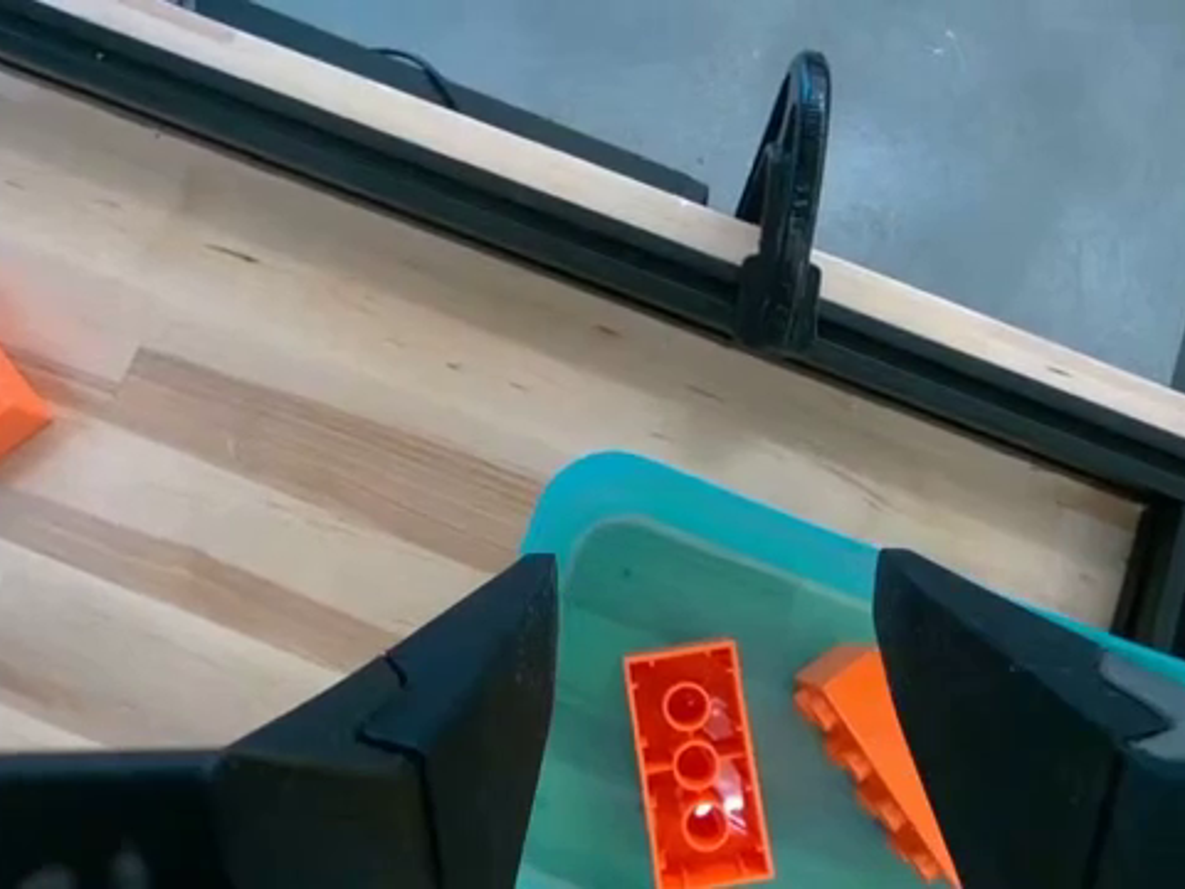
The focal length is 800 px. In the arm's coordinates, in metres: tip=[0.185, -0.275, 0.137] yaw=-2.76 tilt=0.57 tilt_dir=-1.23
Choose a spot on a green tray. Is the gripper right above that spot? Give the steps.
Green tray: at (635, 529)
Spot straight below the gripper: (671, 600)
Gap right in the picture: about -0.011 m
Gap up in the picture: about 0.023 m
Picture right, in the arm's axes = (cos(yaw), sin(yaw)) = (cos(-2.76), sin(-2.76)) = (-0.928, -0.372)
Picture up, in the arm's axes = (-sin(yaw), cos(yaw)) = (0.372, -0.928)
Move = gap right * picture right + gap up * picture up = -0.011 * (-0.928, -0.372) + 0.023 * (0.372, -0.928) = (0.019, -0.017) m
New position = tip + move = (0.185, -0.275) + (0.019, -0.017) = (0.204, -0.292) m
Distance to move = sqrt(0.019^2 + (-0.017)^2) = 0.025 m
Lined up (within 0.02 m)? 0.025 >= 0.02, so no
